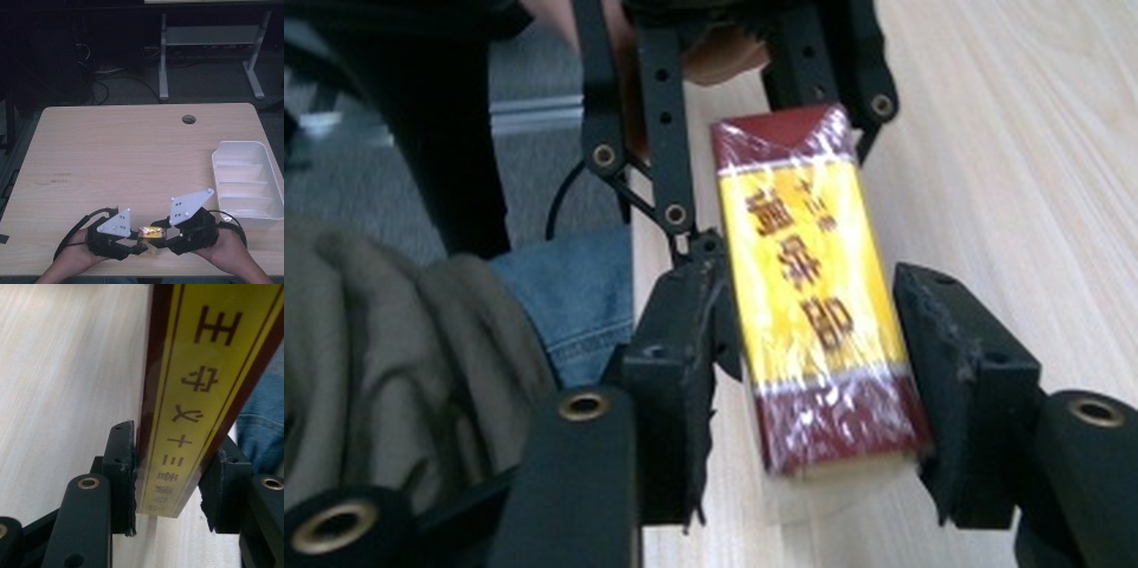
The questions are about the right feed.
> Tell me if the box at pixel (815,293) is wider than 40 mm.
no
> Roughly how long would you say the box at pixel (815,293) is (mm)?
The actual length of the box at pixel (815,293) is close to 58 mm.
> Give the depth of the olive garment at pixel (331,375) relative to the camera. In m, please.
Seen from the camera, the olive garment at pixel (331,375) lies at a depth of 0.248 m.
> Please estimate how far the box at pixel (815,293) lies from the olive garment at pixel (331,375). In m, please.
The box at pixel (815,293) and the olive garment at pixel (331,375) are 0.247 m apart.
